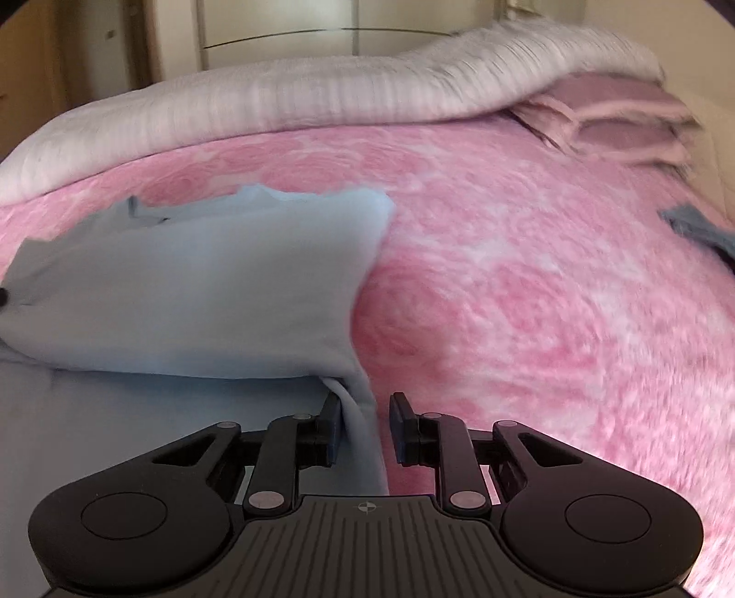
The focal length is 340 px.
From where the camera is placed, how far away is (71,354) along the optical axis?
141 mm

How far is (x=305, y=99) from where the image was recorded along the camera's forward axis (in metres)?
0.48

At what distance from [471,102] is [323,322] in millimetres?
513

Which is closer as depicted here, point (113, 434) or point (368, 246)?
point (113, 434)

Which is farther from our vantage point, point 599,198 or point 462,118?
point 462,118

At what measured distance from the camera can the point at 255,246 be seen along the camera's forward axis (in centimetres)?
20.7

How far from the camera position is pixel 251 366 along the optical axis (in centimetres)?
13.6

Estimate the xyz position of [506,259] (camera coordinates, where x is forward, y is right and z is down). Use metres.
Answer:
(0.249, 0.115, -0.038)

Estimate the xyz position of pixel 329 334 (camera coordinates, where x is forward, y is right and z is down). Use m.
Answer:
(0.151, -0.013, 0.011)

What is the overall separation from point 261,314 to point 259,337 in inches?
0.62

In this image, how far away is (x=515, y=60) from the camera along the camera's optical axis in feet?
1.41

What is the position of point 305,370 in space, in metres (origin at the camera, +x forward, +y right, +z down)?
(0.136, -0.022, 0.025)

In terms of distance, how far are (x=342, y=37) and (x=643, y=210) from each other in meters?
1.72

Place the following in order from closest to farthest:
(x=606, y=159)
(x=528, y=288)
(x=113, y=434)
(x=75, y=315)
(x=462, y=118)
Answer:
1. (x=113, y=434)
2. (x=75, y=315)
3. (x=528, y=288)
4. (x=606, y=159)
5. (x=462, y=118)

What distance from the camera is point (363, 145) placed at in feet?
1.45

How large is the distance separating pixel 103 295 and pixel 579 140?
658 mm

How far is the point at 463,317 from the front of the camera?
0.21m

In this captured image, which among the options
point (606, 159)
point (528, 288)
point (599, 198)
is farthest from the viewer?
point (606, 159)

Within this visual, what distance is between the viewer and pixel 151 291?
0.18 metres

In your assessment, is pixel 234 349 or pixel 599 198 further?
pixel 599 198

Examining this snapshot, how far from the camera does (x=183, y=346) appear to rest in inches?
5.66

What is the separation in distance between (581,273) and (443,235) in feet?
0.40

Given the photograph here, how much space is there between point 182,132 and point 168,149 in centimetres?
4.5
